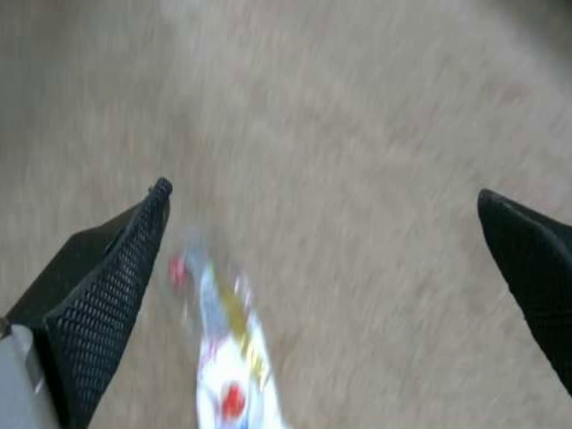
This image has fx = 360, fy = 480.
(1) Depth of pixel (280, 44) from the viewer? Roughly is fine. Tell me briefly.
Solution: Pixel (280, 44) sits 33 cm from the camera.
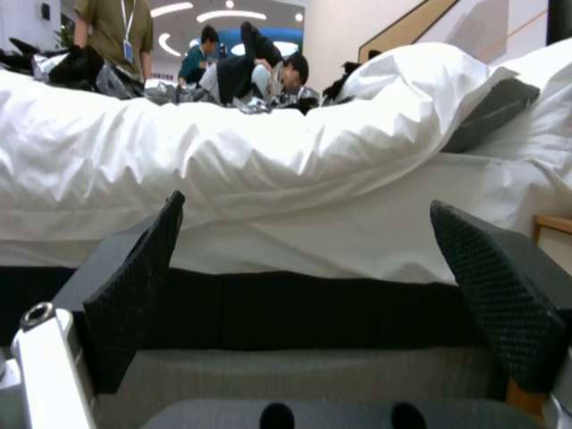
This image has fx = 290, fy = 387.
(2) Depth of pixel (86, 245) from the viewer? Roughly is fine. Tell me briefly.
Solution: Pixel (86, 245) sits 43 cm from the camera.
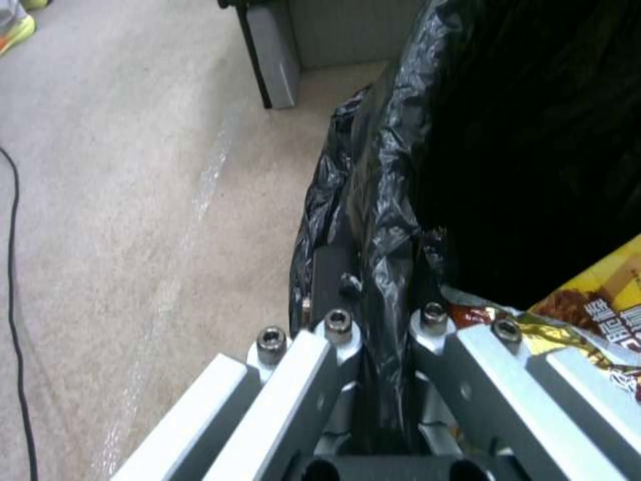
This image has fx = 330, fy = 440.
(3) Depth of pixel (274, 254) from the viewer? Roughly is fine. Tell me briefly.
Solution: Pixel (274, 254) sits 48 cm from the camera.
